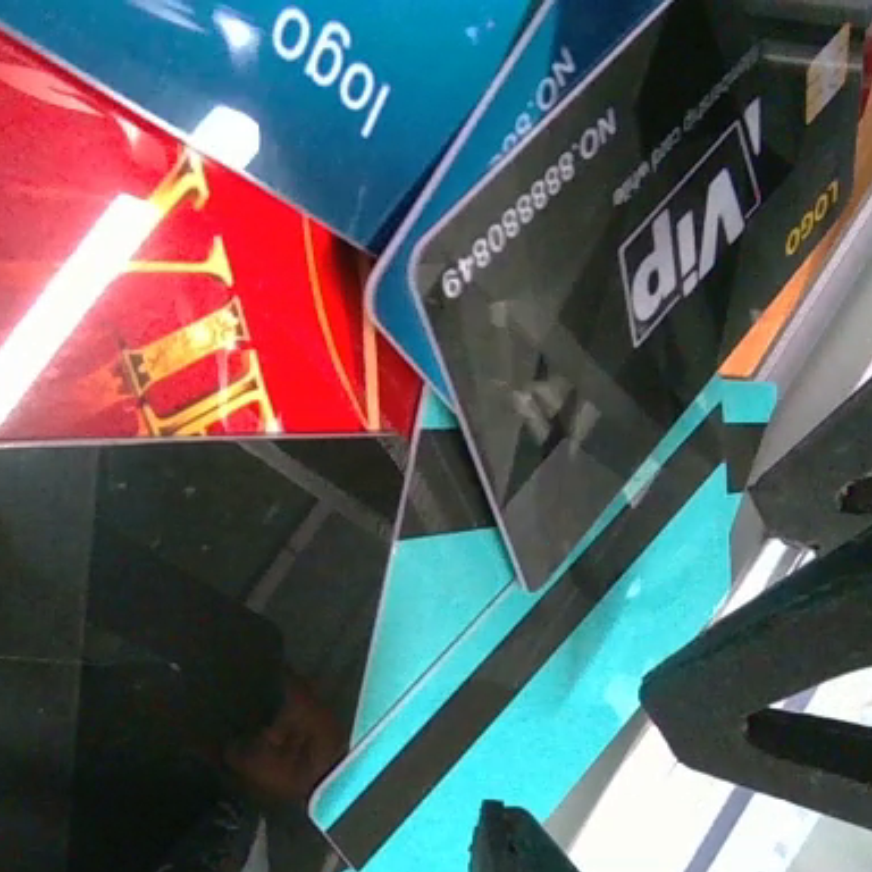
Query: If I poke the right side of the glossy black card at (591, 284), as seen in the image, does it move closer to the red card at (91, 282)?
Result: yes
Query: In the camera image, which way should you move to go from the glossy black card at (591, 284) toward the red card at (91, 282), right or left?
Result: left
